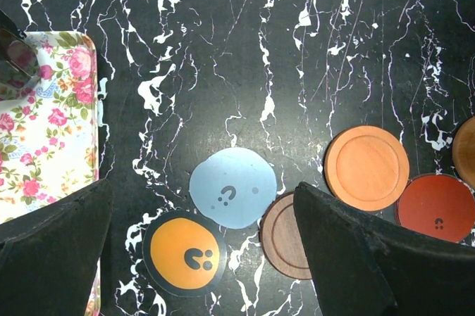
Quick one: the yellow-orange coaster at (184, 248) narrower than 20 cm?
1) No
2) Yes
2) Yes
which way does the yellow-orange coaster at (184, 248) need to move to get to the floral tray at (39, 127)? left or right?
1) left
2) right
1) left
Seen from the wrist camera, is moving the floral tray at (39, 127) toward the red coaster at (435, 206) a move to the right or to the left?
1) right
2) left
1) right
